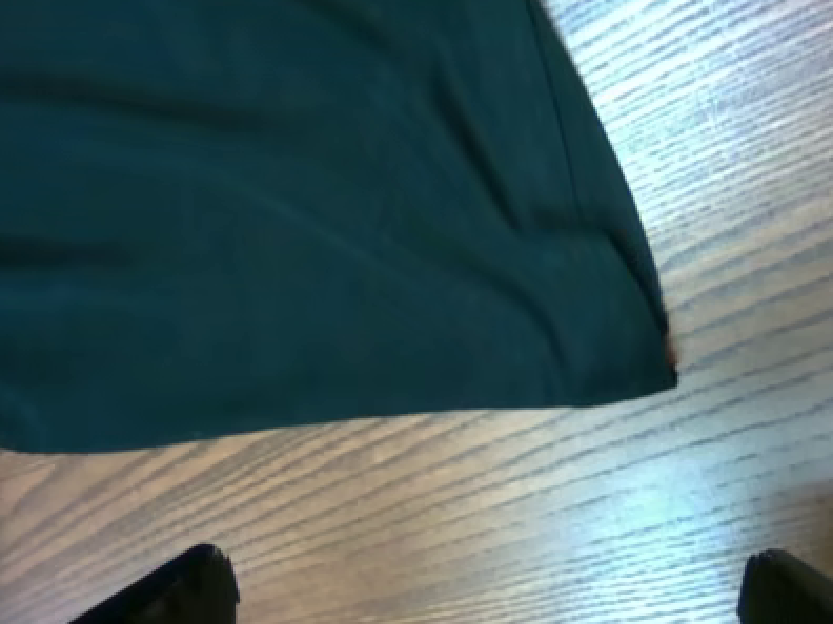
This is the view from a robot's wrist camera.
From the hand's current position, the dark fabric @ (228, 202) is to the left.
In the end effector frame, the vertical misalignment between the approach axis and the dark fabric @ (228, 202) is 0.1 inches up.
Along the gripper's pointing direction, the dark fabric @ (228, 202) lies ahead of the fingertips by 8.4 inches.
